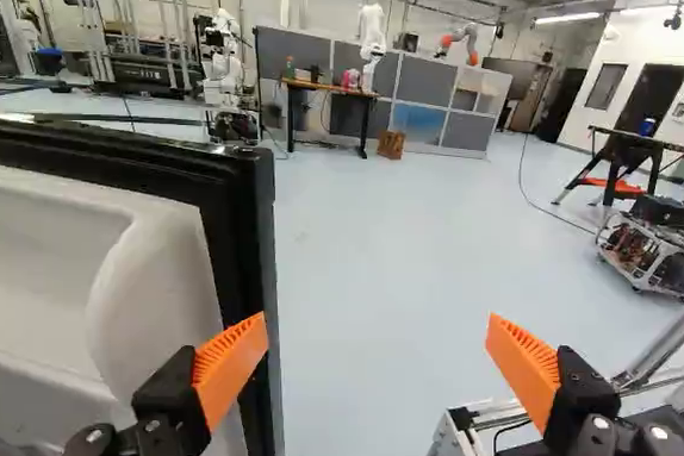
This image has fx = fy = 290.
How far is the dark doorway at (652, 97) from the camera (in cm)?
568.4
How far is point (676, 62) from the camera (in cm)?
493.3
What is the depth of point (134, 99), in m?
4.54
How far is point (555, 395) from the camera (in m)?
0.11
